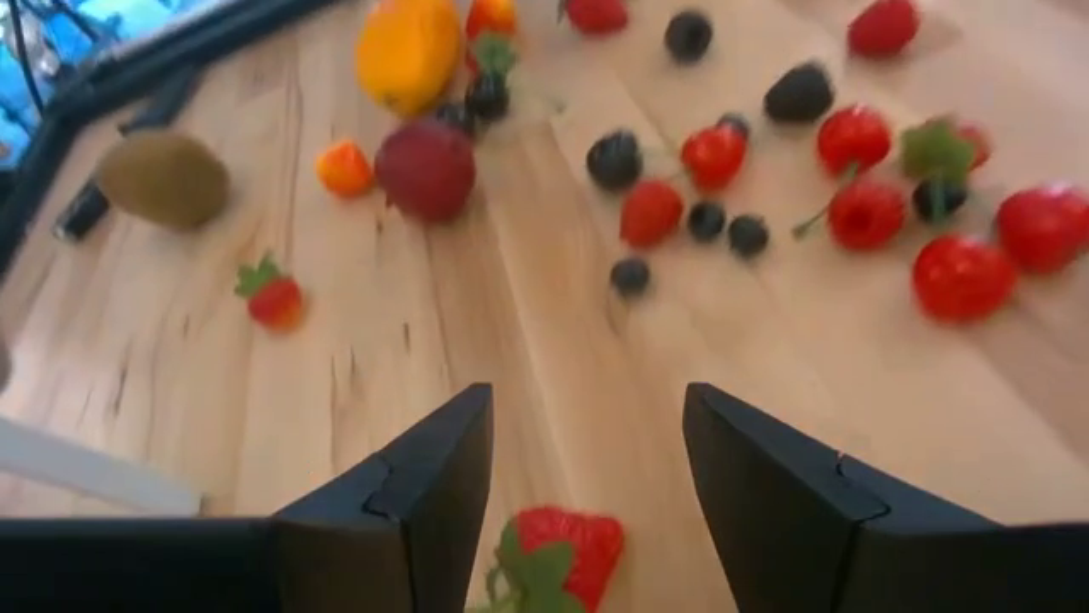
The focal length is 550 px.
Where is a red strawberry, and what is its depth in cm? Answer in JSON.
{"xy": [564, 554], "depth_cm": 14.2}
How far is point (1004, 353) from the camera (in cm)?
15.9
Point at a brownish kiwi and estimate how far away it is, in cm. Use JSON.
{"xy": [162, 179], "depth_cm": 31.8}
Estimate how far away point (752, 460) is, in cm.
7.9
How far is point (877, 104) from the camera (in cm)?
22.6
